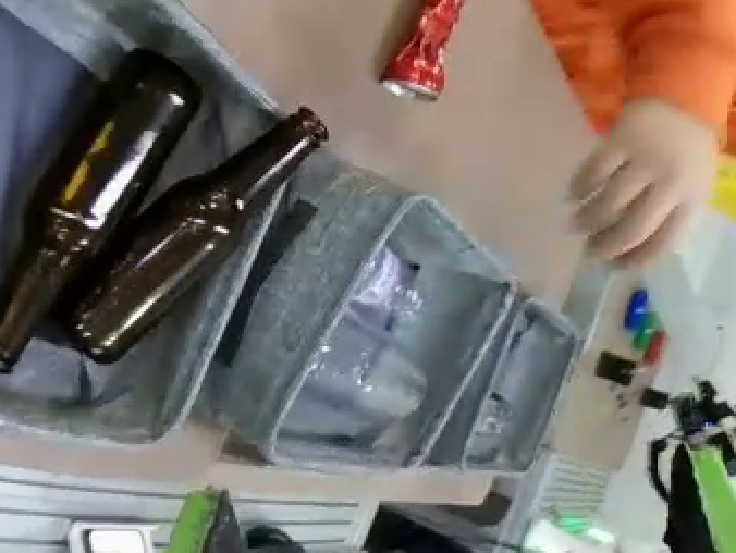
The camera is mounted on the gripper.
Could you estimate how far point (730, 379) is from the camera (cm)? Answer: 345.6 cm
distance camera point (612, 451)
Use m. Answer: 2.750 m
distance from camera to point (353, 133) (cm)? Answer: 66.3 cm
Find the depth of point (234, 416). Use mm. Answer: 551 mm
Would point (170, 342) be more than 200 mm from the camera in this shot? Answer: yes
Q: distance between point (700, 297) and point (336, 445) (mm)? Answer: 2622 mm
